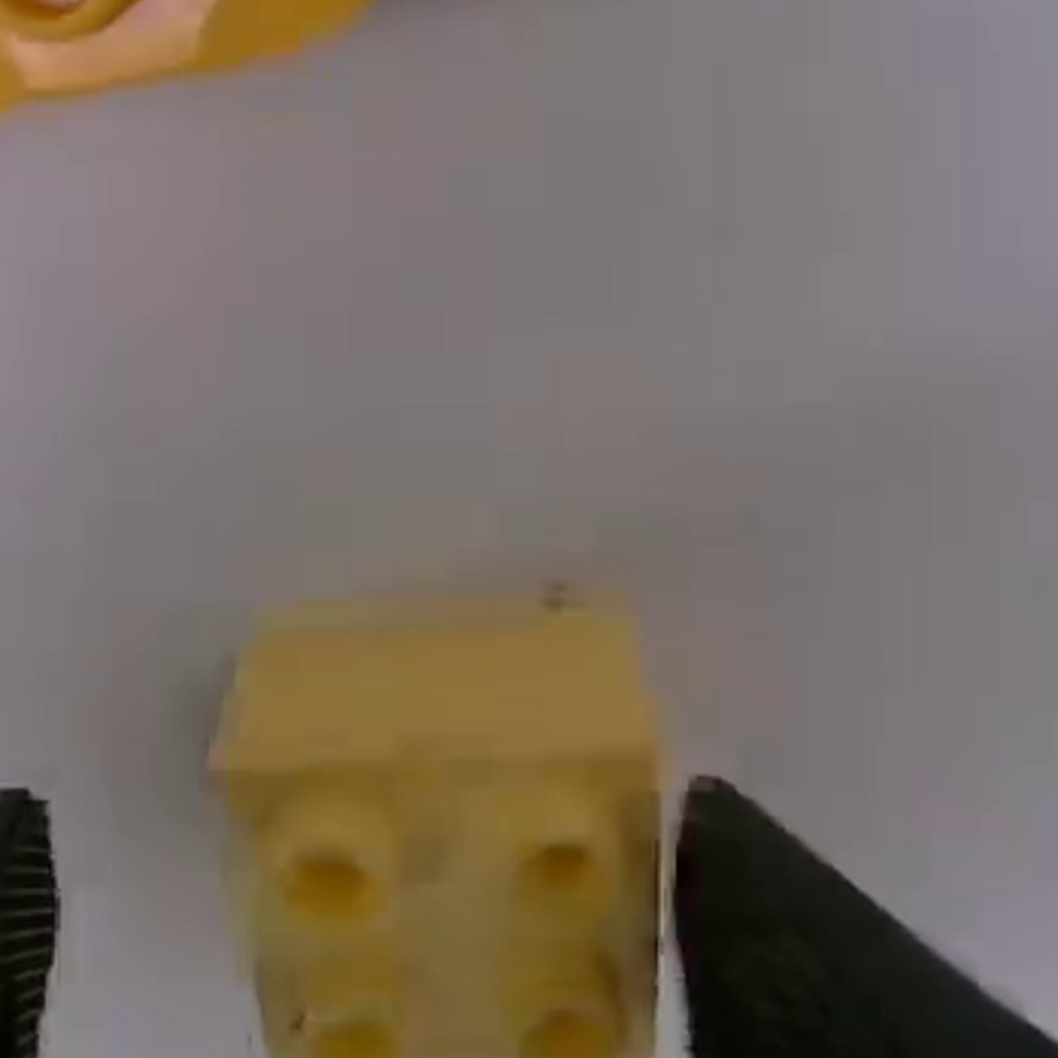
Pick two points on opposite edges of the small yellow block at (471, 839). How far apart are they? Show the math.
True size ≈ 3.0 cm
Edge pixels: (234, 839), (662, 839)
Apparent size = 662 − 234 = 428 px
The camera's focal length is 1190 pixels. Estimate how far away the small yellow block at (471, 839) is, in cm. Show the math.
Distance from the camera = focal length × true size ÷ apparent size = 1190 × 3.0 ÷ 428 = 8.3 cm
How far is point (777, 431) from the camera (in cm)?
9.3
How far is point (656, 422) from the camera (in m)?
0.093
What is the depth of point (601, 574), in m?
0.099
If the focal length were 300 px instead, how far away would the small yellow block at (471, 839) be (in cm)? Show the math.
Distance from the camera = focal length × true size ÷ apparent size = 300 × 3.0 ÷ 428 = 2.1 cm
